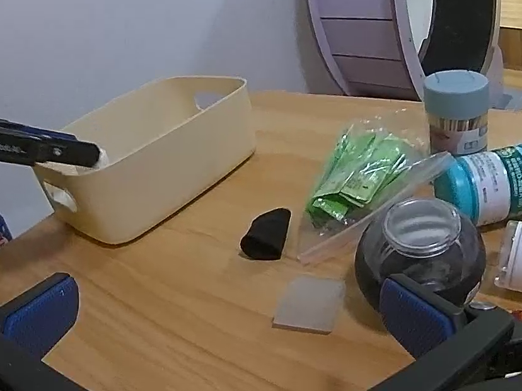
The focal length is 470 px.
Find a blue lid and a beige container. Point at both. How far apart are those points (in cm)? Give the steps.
Blue lid: pixel (452, 94), depth ≈ 29.2 cm
Beige container: pixel (168, 140), depth ≈ 36.2 cm
Offset in the image plane ≈ 19.9 cm
Depth offset = 36.2 - 29.2 = 7.0 cm
Straight-line distance = √(offset in the image plane² + depth offset²) = √(19.9² + 7.0²) = 21.1 cm
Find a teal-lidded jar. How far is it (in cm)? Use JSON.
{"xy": [507, 182], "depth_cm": 25.6}
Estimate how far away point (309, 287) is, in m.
0.269
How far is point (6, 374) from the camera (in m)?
0.067
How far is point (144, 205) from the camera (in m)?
0.362
